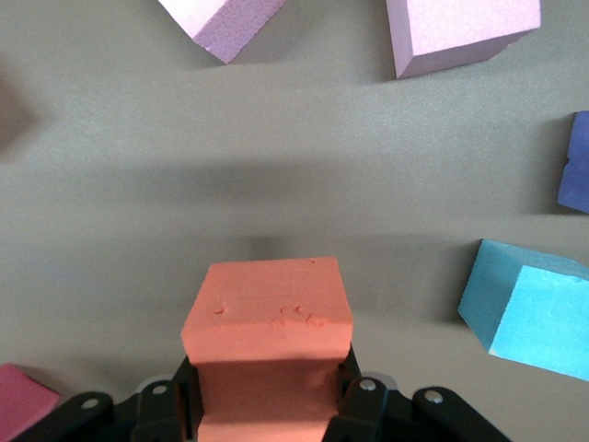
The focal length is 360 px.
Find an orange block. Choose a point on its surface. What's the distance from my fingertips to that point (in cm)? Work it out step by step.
Where the fingertips would meet: pixel (272, 352), depth ≈ 16.4 cm
Orange block: pixel (267, 331), depth ≈ 12.5 cm
Ahead = object depth - fingertip depth = 12.5 - 16.4 = -3.9 cm
Right of the fingertips ≈ 0.1 cm
Down from the fingertips ≈ -2.1 cm
Distance = sqrt(ahead^2 + right^2 + down^2) = sqrt((-3.9)^2 + 0.1^2 + (-2.1)^2) = 4.4 cm
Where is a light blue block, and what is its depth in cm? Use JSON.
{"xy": [525, 304], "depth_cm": 20.1}
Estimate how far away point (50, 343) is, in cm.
32.1
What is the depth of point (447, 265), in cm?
26.0
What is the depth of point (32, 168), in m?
0.286
